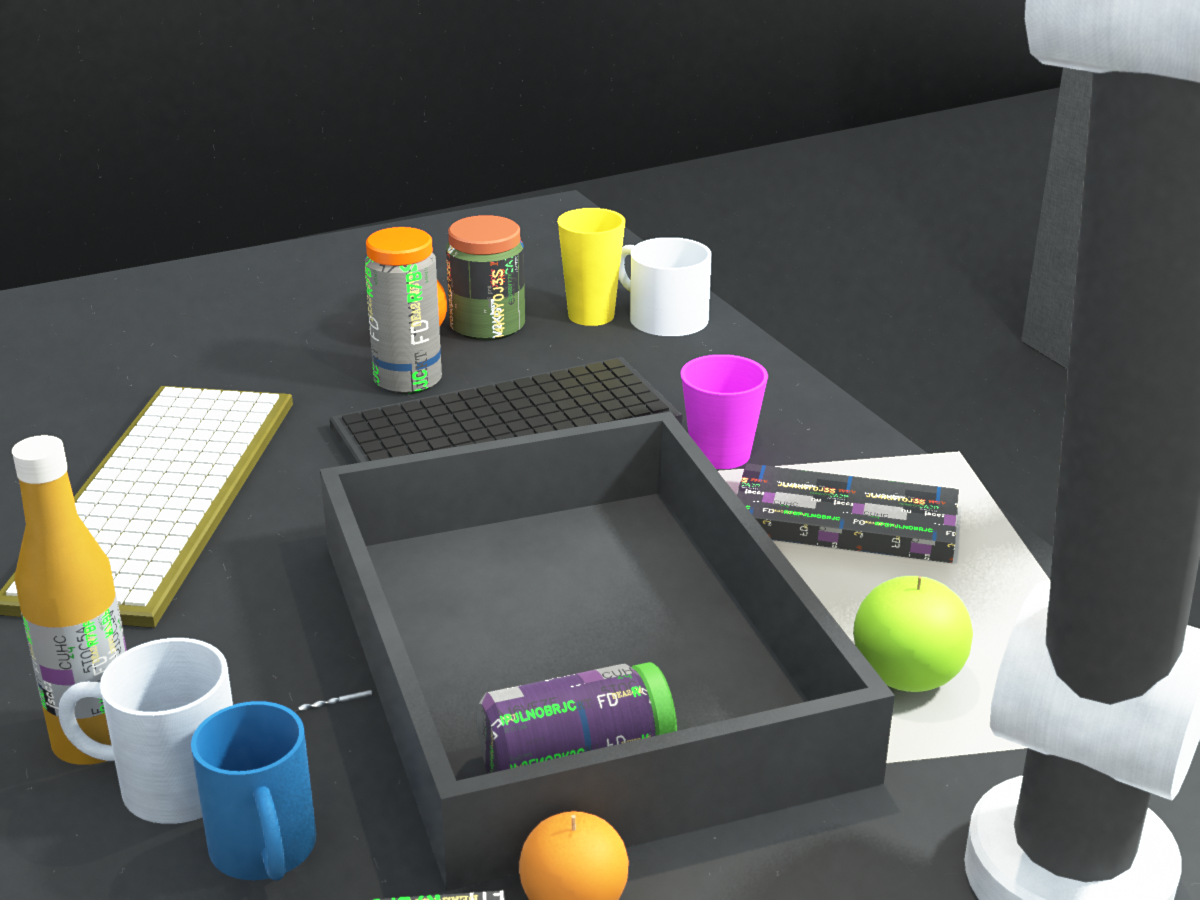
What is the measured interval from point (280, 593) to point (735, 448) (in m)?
0.418

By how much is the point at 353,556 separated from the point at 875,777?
40.3 centimetres

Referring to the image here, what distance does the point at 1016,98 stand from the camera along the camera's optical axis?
439.9 cm

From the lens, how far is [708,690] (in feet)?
3.716

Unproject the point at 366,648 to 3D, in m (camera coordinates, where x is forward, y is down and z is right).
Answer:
(1.157, 0.146, -0.171)

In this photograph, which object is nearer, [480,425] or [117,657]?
[117,657]

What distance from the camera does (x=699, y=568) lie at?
126.6cm

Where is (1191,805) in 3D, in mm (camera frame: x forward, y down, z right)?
(1037, 234, 389)

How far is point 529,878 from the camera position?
92.7 centimetres

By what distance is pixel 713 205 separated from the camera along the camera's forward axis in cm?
369.2

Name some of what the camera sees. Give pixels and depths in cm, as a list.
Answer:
- cup (723, 413): 136.9 cm

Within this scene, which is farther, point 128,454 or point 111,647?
point 128,454

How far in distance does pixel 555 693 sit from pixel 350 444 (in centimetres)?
46.7

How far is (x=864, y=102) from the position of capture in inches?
163.58

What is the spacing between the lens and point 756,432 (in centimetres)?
146.5

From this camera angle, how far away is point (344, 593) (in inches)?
48.57

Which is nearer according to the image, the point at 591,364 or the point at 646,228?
the point at 591,364

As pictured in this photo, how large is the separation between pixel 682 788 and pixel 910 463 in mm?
520
